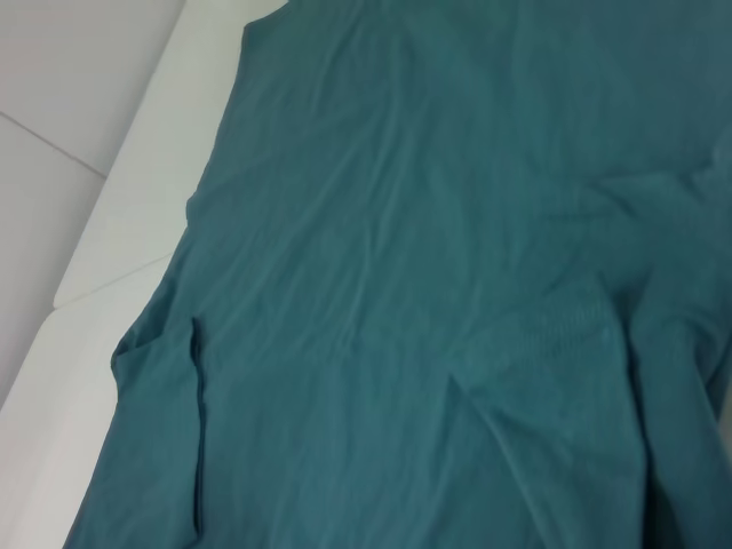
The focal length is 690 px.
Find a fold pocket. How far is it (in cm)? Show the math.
Location: (542, 376)
Endpoints: (509, 466), (633, 399)
Size in the image = √((633 − 509)² + (466 − 399)²) = 141 px
Physical size ≈ 5.4 cm
Depth = focal length × physical size ÷ size in the image = 690 × 5.4 ÷ 141 = 26.4 cm
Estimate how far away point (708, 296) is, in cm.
24.1
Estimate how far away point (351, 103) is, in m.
0.523
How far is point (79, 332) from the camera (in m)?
0.728
